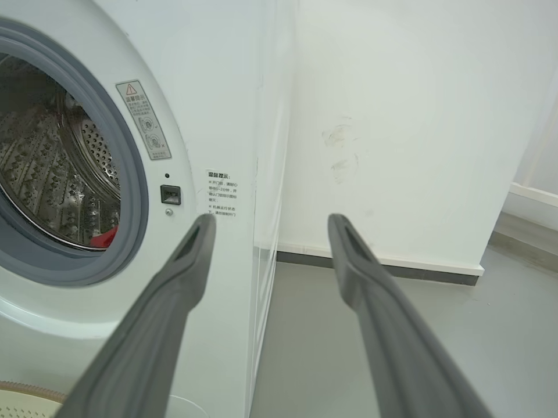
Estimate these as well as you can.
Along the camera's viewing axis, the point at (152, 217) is 13.2 inches out.
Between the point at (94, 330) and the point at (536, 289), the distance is 52.3 inches.
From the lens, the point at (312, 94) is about 32.5 inches away.
